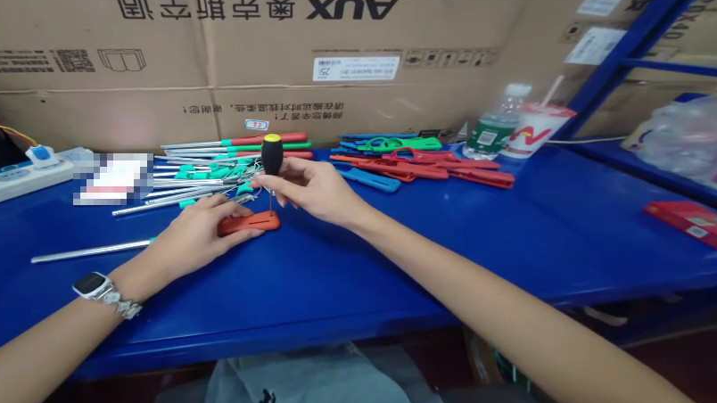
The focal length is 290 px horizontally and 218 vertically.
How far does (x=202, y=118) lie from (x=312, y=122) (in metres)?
0.20

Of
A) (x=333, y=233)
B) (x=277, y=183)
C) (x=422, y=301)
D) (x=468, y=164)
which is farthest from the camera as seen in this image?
(x=468, y=164)

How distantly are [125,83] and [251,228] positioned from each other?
354 mm

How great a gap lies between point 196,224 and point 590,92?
2.676 ft

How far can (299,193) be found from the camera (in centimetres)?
29.8

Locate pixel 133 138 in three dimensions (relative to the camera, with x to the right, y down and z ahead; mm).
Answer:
(-398, -141, 418)

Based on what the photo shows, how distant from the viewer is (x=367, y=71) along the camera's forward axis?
0.45 meters

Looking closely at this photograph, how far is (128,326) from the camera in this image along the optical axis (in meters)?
0.24

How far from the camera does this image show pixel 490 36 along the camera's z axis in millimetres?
476

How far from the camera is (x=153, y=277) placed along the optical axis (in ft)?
0.80

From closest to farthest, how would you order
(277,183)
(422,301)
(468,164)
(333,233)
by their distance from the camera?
(277,183) → (422,301) → (333,233) → (468,164)

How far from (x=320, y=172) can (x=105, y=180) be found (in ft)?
1.17

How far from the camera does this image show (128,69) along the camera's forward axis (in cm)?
31.7

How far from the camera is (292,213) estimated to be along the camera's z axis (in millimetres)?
394

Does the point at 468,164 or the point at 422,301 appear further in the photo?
the point at 468,164

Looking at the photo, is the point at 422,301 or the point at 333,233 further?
the point at 333,233

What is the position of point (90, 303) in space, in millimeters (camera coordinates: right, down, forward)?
(-213, 112, 211)

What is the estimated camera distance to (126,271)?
24.3 cm

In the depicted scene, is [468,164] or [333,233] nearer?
[333,233]

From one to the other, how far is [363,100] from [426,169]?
19.6 cm

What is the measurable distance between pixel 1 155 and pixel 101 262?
0.35m

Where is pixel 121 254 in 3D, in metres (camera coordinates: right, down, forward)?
(-0.293, 0.093, 0.321)

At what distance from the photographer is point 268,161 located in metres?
0.29
